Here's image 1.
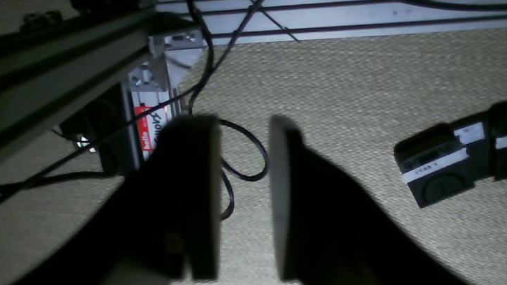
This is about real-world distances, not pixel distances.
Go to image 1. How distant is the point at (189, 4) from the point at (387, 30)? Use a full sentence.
In the real scene, the point at (387, 30) and the point at (189, 4) are separated by 27.6 cm, point to point.
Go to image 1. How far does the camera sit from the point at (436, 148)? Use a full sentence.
In camera coordinates, the point at (436, 148) has a depth of 60.6 cm.
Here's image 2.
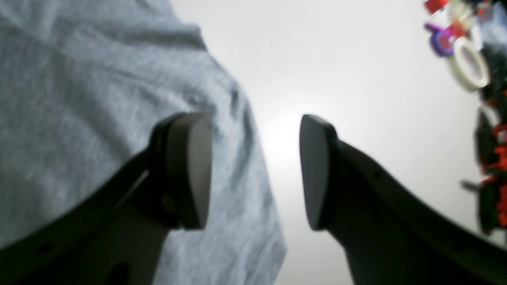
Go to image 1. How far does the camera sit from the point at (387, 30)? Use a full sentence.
The point at (387, 30) appears at a camera distance of 54.1 cm.
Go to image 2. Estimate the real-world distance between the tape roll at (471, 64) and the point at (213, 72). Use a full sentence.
Measured in 3D, the distance from the tape roll at (471, 64) to the point at (213, 72) is 59.8 cm.
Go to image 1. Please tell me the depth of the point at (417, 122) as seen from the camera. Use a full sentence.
The point at (417, 122) appears at a camera distance of 64.7 cm.
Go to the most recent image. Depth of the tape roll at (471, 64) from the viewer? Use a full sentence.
The distance between the lens and the tape roll at (471, 64) is 58.1 cm.
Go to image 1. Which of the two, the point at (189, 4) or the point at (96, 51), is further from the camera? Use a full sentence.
Of the point at (189, 4) and the point at (96, 51), the one sitting further away is the point at (189, 4).
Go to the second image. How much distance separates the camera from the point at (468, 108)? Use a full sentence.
The point at (468, 108) appears at a camera distance of 55.0 cm.
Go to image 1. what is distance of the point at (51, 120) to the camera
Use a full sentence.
Looking through the camera, the point at (51, 120) is about 28.0 cm away.
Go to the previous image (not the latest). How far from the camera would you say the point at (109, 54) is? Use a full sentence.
From where the picture was taken, the point at (109, 54) is about 38.4 cm away.
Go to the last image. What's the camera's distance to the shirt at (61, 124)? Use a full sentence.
The camera is separated from the shirt at (61, 124) by 20.5 cm.
